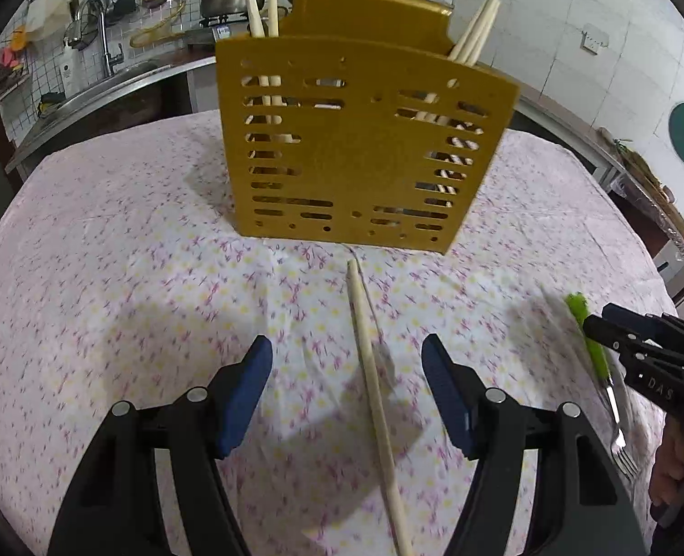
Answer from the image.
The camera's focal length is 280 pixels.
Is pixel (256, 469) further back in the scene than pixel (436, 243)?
Nope.
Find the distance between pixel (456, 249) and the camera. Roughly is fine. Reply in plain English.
Its depth is about 20 cm.
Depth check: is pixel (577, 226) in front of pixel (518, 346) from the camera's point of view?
Nope.
